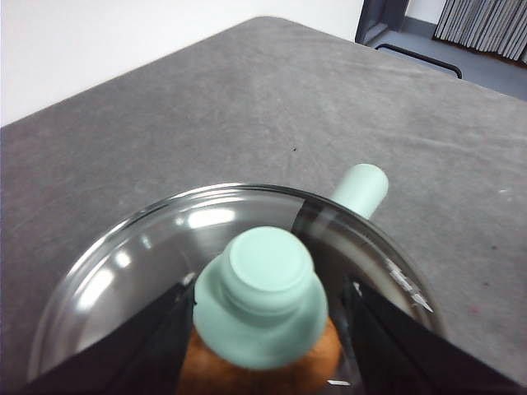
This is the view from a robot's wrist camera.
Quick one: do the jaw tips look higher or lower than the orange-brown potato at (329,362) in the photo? Higher
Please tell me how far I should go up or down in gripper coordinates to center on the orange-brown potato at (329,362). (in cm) Down by 3.8 centimetres
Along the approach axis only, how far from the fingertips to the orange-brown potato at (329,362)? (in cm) 0.8 centimetres
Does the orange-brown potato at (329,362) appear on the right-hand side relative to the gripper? Yep
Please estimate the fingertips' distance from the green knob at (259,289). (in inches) 0.3 inches
